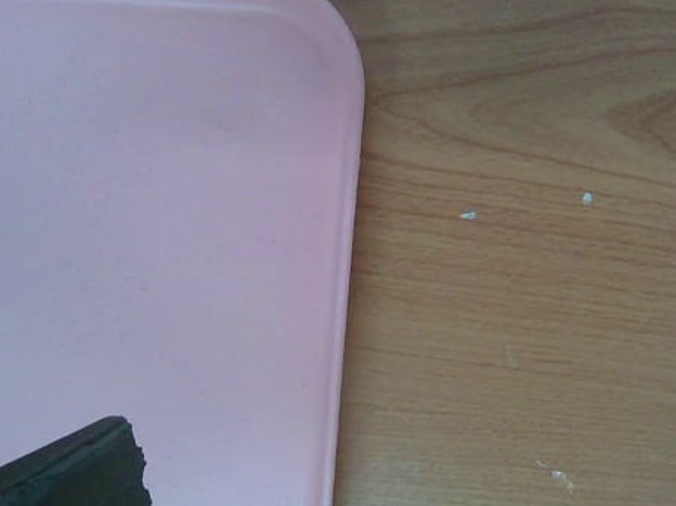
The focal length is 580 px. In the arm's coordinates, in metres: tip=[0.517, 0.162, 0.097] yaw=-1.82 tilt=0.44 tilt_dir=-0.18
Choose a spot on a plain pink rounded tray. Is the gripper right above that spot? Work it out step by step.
Plain pink rounded tray: pixel (152, 120)
Where the gripper would land: (435, 367)
Offset right in the picture ≈ -0.087 m
Offset up in the picture ≈ 0.074 m
Picture right, in the arm's axes = (cos(yaw), sin(yaw)) = (cos(-1.82), sin(-1.82)) = (-0.247, -0.969)
Picture up, in the arm's axes = (-sin(yaw), cos(yaw)) = (0.969, -0.247)
Move = offset right × picture right + offset up × picture up = -0.087 × (-0.247, -0.969) + 0.074 × (0.969, -0.247) = (0.093, 0.066) m
Target = tip + move = (0.517, 0.162) + (0.093, 0.066) = (0.610, 0.228) m
Length of the move = √(0.093² + 0.066²) = 0.114 m
Lined up (within 0.02 m)? 0.114 ≥ 0.02, so no
